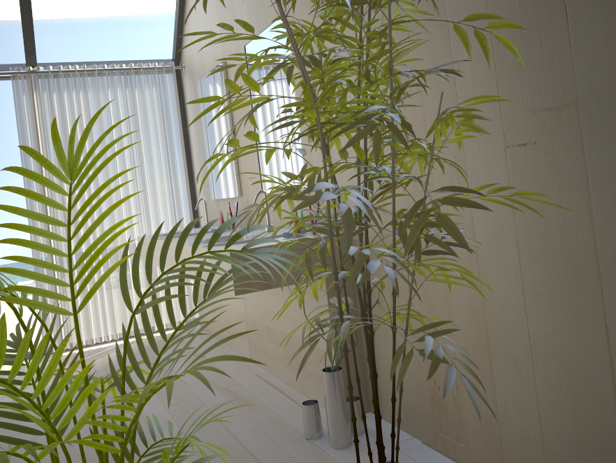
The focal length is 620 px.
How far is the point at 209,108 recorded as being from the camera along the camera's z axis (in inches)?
50.4

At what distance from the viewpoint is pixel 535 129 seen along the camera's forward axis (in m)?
1.61

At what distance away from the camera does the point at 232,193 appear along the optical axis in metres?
4.03

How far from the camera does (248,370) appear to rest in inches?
141

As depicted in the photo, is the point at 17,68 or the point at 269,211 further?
the point at 17,68

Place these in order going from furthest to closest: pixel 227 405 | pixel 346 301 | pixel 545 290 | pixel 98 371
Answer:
pixel 98 371 > pixel 227 405 > pixel 545 290 > pixel 346 301

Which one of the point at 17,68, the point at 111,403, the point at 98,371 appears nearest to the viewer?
the point at 111,403

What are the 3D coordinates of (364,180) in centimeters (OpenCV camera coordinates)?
(14, -12, 147)

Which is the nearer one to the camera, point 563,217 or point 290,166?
point 563,217

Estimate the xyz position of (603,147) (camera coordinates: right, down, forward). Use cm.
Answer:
(69, -19, 143)

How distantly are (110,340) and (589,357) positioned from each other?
3.92 meters

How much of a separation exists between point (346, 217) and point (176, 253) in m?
0.38

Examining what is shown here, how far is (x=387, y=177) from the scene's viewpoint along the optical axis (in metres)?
1.38

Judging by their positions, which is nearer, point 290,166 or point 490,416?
point 490,416

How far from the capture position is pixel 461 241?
3.67 feet

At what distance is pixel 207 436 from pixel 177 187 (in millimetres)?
2553

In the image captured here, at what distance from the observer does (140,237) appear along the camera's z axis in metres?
4.49

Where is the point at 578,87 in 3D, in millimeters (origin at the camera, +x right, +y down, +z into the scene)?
(649, -344, 1464)

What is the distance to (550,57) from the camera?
5.00 ft

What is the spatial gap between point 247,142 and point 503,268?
7.20 ft

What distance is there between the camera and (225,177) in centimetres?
412

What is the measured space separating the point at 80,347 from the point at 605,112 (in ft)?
4.03

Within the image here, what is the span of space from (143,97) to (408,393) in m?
3.29
